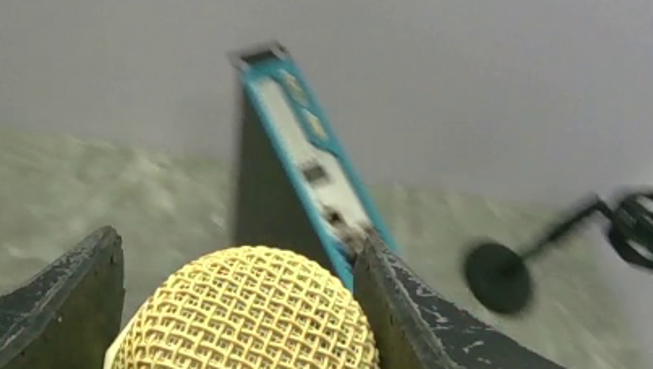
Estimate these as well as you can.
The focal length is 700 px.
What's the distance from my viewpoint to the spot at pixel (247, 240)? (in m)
0.674 metres
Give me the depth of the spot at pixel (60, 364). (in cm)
9.7 centimetres
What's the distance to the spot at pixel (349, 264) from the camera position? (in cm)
45.8 centimetres
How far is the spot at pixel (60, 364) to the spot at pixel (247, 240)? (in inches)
22.8 inches
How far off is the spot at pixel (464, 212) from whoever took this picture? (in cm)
100.4 centimetres
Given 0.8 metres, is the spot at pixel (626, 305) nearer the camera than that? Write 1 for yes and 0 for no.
0
